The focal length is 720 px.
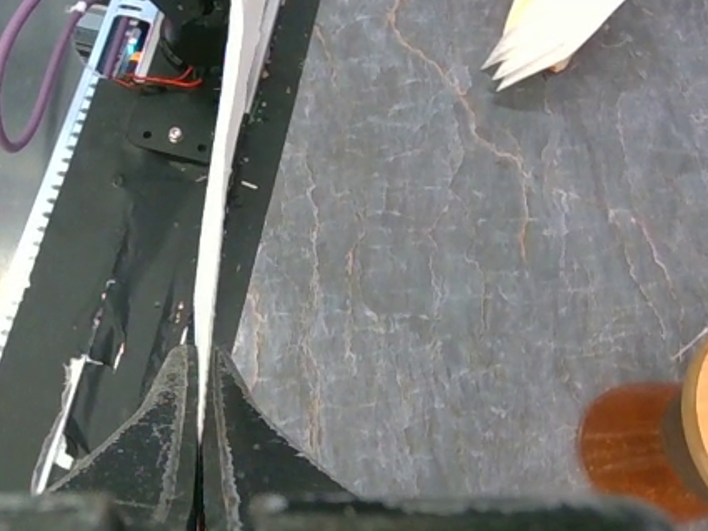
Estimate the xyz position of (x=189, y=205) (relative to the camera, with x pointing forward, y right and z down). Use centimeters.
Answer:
(49.4, -11.6, -4.2)

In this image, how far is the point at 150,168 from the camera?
496 millimetres

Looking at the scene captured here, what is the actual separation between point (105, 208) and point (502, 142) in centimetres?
29.6

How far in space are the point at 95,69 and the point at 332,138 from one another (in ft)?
0.61

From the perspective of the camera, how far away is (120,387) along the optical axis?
0.44 meters

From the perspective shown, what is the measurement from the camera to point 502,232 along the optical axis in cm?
54.1

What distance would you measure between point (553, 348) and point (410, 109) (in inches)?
7.91

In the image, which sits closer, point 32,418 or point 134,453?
point 134,453

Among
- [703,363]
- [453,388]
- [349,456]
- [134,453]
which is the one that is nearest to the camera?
[134,453]

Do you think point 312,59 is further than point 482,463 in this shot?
Yes

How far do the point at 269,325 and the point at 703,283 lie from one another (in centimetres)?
30.9

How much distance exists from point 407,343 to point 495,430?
0.08m

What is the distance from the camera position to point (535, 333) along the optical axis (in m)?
0.52

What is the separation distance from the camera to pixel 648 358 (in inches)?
20.91

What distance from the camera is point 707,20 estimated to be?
0.64 meters

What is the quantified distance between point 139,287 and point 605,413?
316 millimetres

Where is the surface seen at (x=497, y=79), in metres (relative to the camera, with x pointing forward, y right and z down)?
(0.570, 0.103, -0.139)

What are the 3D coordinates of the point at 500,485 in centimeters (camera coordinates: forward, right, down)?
(48.0, 9.0, 14.0)

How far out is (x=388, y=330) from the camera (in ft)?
1.63

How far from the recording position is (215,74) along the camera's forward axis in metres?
0.52

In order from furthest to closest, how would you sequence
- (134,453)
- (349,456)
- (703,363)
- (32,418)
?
(349,456)
(32,418)
(703,363)
(134,453)

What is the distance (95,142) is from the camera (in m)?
0.49

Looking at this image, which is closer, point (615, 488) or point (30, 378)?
point (30, 378)
